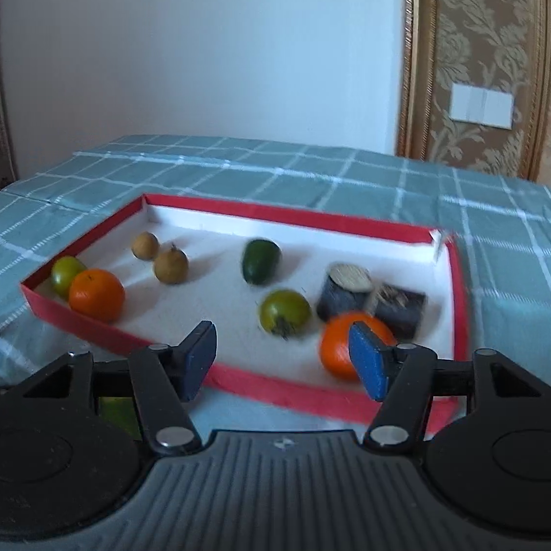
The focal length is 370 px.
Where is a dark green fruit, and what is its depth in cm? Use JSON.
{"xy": [260, 261], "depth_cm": 29.1}
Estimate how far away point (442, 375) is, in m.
0.081
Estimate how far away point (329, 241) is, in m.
0.341
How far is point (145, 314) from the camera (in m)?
0.264
